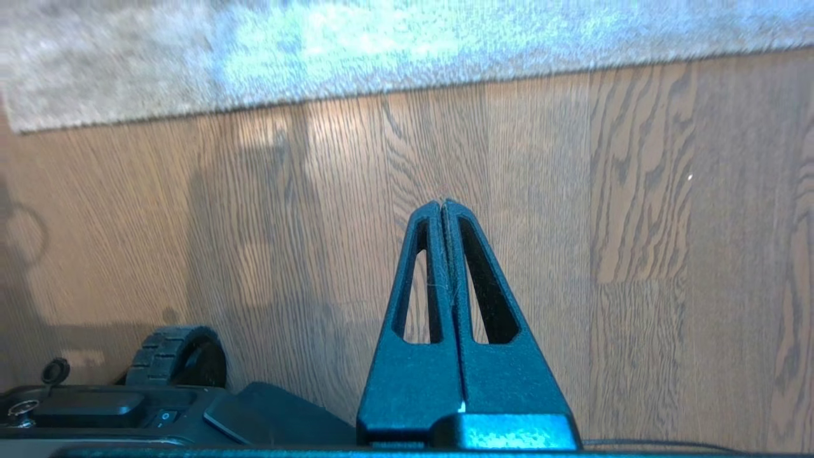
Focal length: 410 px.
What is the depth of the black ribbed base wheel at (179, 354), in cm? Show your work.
Real size ≈ 11.2 cm
Edges: (135, 354), (224, 356)
Size in the image = √((224 - 135)² + (356 - 354)²) = 89 px
Distance from the camera = focal length × real size / size in the image = 410 × 11.2 / 89 = 51.6 cm
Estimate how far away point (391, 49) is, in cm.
47.7
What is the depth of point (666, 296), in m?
0.54
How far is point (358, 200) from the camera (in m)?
0.53
